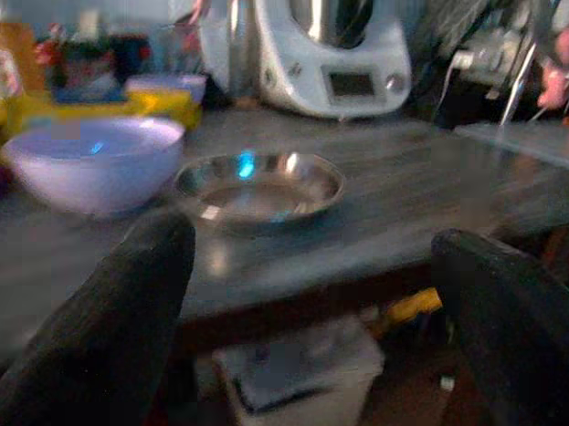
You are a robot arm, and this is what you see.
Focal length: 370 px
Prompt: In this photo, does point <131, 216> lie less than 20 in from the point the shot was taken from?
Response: yes

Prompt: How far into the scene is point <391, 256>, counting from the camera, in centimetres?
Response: 28.9 cm

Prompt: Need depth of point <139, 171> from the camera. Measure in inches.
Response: 11.4 in

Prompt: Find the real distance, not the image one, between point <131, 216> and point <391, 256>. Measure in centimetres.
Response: 22.2 cm

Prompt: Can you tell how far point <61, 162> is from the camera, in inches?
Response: 10.6 in

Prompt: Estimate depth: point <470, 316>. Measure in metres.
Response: 0.081 m

